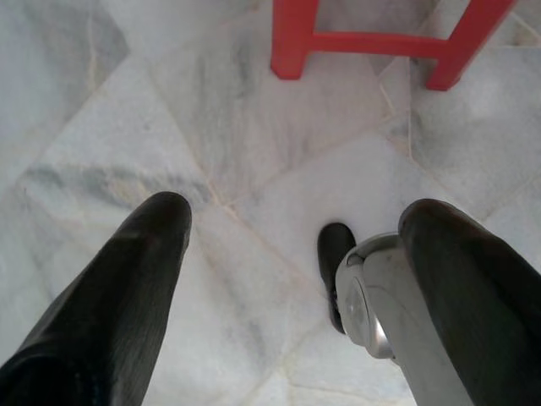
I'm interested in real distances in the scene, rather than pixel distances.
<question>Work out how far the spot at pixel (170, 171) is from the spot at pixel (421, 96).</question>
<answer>488 mm</answer>
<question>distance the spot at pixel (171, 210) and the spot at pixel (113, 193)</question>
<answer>633 mm</answer>
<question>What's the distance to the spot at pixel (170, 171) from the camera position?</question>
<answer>654 mm</answer>
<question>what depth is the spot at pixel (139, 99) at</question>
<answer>667 mm</answer>
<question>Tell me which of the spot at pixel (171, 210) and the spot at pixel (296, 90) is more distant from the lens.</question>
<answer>The spot at pixel (296, 90)</answer>
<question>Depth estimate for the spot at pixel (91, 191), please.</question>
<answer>666 mm</answer>
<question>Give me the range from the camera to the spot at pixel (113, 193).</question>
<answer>662 mm</answer>
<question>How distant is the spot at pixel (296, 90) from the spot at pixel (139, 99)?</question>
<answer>305 mm</answer>
